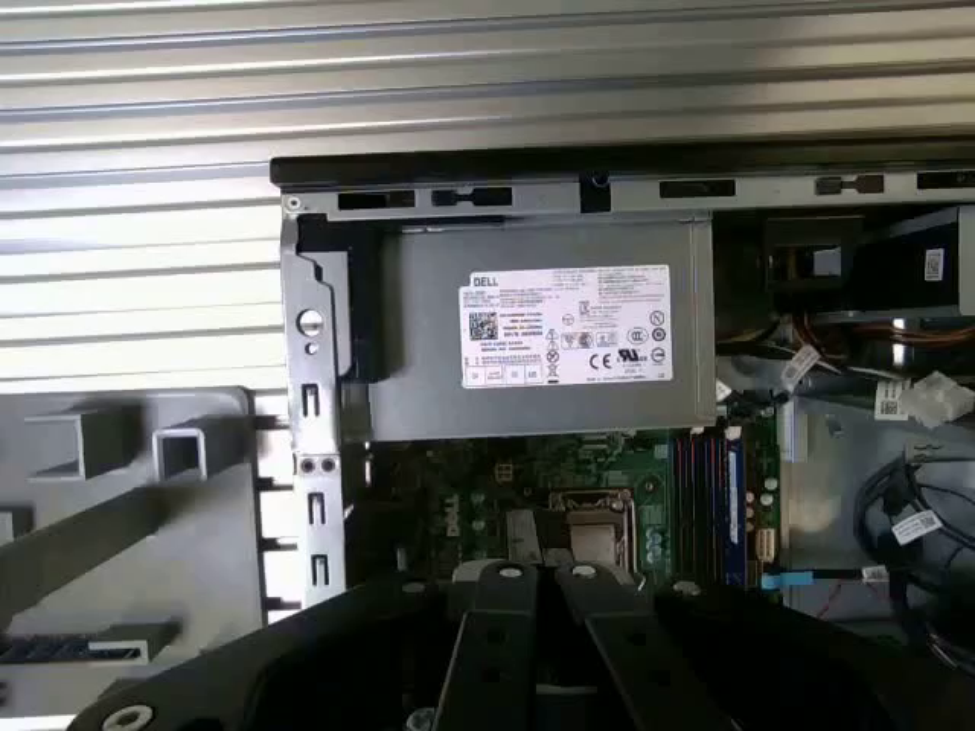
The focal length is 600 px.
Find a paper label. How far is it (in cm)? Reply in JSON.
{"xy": [537, 326], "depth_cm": 22.3}
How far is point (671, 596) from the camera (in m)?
0.107
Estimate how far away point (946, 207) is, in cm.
22.5
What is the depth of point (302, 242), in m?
0.208
